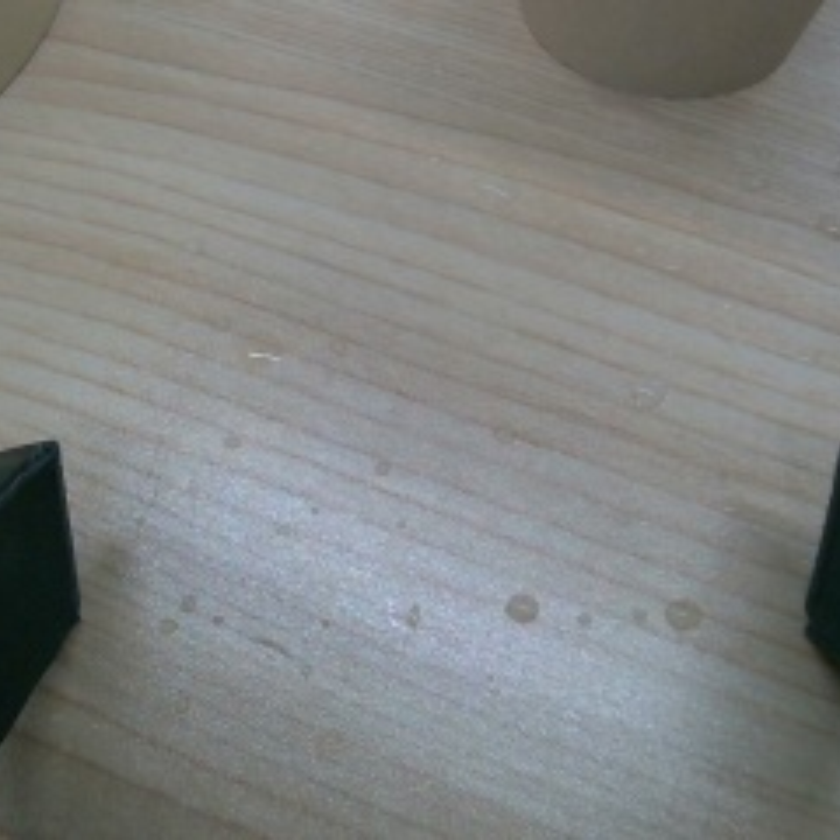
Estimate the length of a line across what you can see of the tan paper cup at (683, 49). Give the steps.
True span ≈ 4.1 cm
Endpoints: (551, 49), (789, 49)
Span in the image = 789 - 551 = 238 px
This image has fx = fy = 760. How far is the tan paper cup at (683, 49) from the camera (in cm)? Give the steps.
Depth = focal length · true span / span in the image = 760 · 4.1 / 238 = 13.1 cm
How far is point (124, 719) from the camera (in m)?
0.094
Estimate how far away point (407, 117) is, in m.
0.136
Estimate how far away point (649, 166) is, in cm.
13.1
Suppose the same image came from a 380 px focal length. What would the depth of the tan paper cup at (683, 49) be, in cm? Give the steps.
Depth = focal length · true span / span in the image = 380 · 4.1 / 238 = 6.5 cm
